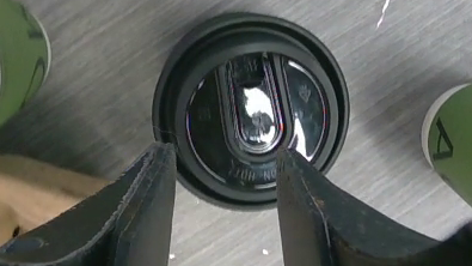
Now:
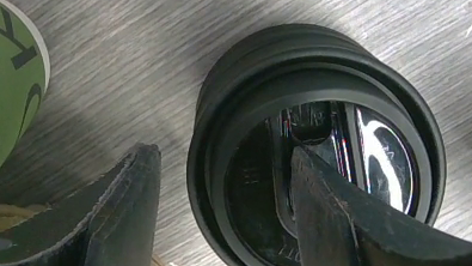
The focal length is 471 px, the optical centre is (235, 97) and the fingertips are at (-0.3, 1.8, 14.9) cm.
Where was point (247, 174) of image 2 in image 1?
[201, 112]
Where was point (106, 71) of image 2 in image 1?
[96, 59]
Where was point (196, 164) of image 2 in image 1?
[160, 109]
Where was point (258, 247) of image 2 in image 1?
[213, 168]
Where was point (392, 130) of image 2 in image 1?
[308, 73]
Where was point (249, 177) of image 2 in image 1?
[202, 115]
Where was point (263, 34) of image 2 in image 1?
[215, 19]
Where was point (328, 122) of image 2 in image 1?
[260, 68]
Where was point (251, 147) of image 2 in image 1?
[203, 91]
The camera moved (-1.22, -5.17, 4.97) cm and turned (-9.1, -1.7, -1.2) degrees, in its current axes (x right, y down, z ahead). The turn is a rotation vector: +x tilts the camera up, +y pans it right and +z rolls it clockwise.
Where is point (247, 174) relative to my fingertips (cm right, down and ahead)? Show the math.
Match in image 1: (201, 112)
Lens distortion: small
Without the rotation = (201, 112) rotated by (9.1, 1.7, 1.2) degrees = (215, 36)
Shift in y = 36 - 174 = -138 px
Pixels from centre = 36 - 97 = -61 px
Depth = (focal length * move down - pixels from centre * move ahead) / shift = (471 * (-5.17) - (-61) * 4.97) / (-138) = (-2435.07 - (-303.17)) / (-138) = -2131.9 / (-138) = 15.4 cm
Right of the camera = (x - centre x) * depth / focal length = (247 - 235) * 15.4 / 471 = 0.4 cm
Down from the camera = (y - centre y) * depth / focal length = (174 - 97) * 15.4 / 471 = 2.5 cm
Offset = (right, down, depth) - fingertips = (0.4, 2.5, 15.4) - (-0.3, 1.8, 14.9) = (0.7, 0.7, 0.5) cm
Between the fingers? yes
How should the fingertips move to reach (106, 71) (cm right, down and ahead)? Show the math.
Match in image 1: (96, 59)
Lens distortion: small
Without the rotation = (96, 59) rotated by (9.1, 1.7, 1.2) degrees = (109, -20)
Shift in y = -20 - 71 = -91 px
Pixels from centre = -20 - 97 = -117 px
Depth = (focal length * move down - pixels from centre * move ahead) / shift = (471 * (-5.17) - (-117) * 4.97) / (-91) = (-2435.07 - (-581.49)) / (-91) = -1853.58 / (-91) = 20.4 cm
Right of the camera = (x - centre x) * depth / focal length = (106 - 235) * 20.4 / 471 = -5.6 cm
Down from the camera = (y - centre y) * depth / focal length = (71 - 97) * 20.4 / 471 = -1.1 cm
Offset = (right, down, depth) - fingertips = (-5.6, -1.1, 20.4) - (-0.3, 1.8, 14.9) = (-5.3, -2.9, 5.5) cm
Between the fingers? no
